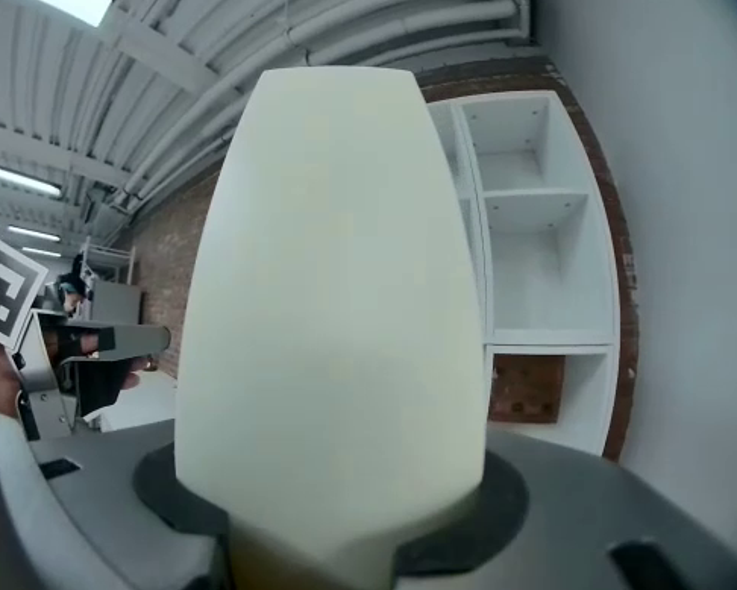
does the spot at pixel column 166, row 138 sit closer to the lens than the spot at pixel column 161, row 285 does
yes
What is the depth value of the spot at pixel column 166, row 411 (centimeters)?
85.5 cm
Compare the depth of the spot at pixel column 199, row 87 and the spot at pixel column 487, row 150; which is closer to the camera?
the spot at pixel column 487, row 150
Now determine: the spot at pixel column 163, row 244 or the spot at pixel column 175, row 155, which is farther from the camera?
the spot at pixel column 163, row 244
